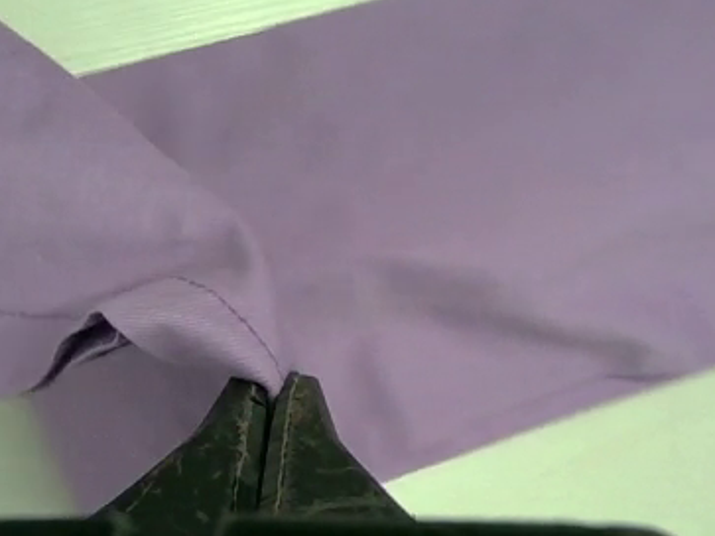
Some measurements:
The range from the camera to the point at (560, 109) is 37 cm.
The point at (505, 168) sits 36 cm from the camera.
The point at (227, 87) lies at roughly 31 cm from the camera.
